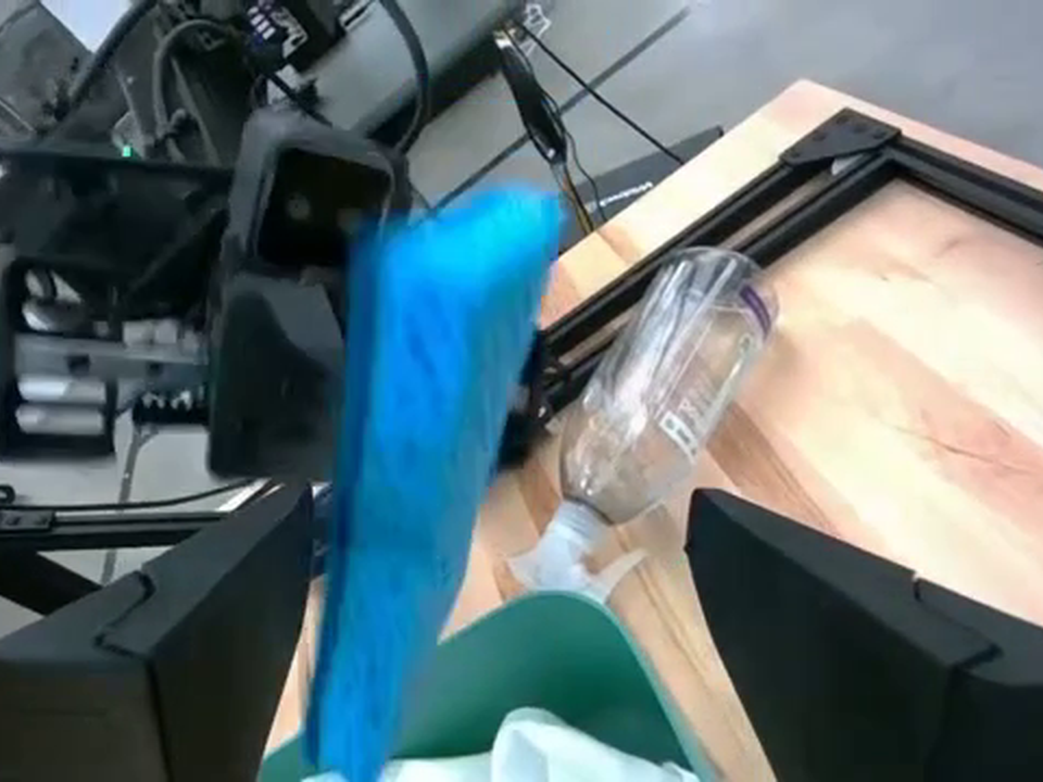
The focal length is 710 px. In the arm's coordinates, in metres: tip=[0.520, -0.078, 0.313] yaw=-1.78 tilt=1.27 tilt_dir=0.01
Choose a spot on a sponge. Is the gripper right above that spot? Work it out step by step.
Sponge: pixel (416, 468)
Where the gripper would land: (503, 512)
Offset right in the picture ≈ -0.007 m
Offset up in the picture ≈ 0.003 m
Picture right, in the arm's axes = (cos(yaw), sin(yaw)) = (cos(-1.78), sin(-1.78)) = (-0.208, -0.978)
Picture up, in the arm's axes = (-sin(yaw), cos(yaw)) = (0.978, -0.208)
Move = offset right × picture right + offset up × picture up = -0.007 × (-0.208, -0.978) + 0.003 × (0.978, -0.208) = (0.004, 0.006) m
Goal = tip + move = (0.520, -0.078) + (0.004, 0.006) = (0.524, -0.072) m
Length of the move = √(0.004² + 0.006²) = 0.007 m
Lined up (within 0.02 m)? 0.007 < 0.02, so yes
